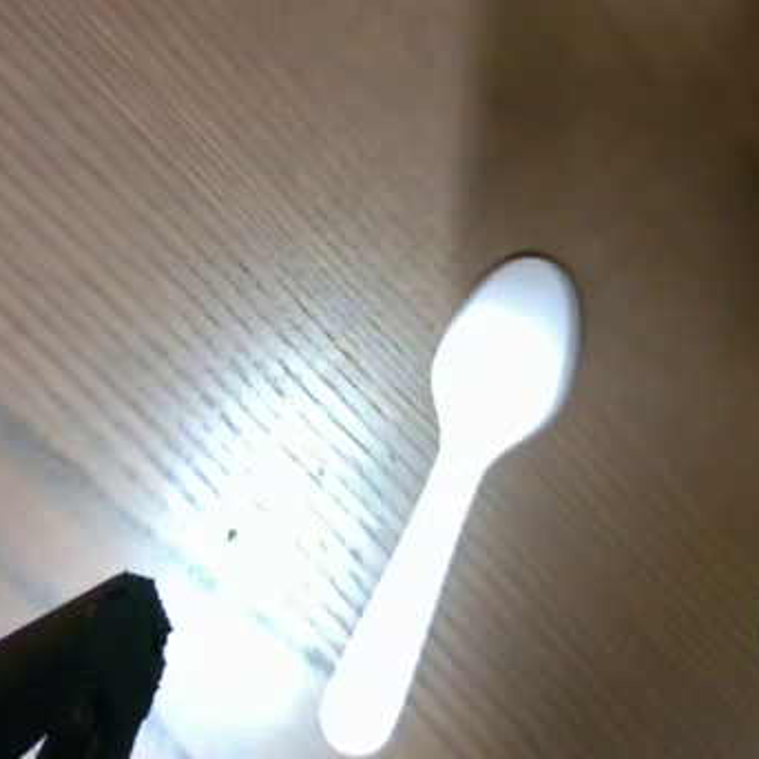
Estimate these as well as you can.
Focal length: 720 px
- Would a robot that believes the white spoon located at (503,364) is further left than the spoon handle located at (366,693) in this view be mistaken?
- Yes.
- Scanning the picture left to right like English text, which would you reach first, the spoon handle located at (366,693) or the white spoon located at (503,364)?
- The spoon handle.
